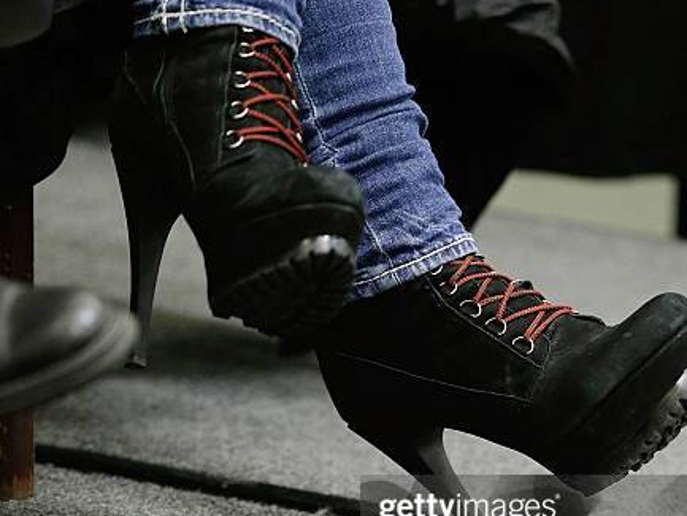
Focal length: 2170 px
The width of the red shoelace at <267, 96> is 0.04 metres.
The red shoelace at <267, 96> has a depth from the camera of 1.21 metres.
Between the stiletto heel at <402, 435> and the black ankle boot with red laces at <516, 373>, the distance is 0.09 metres.
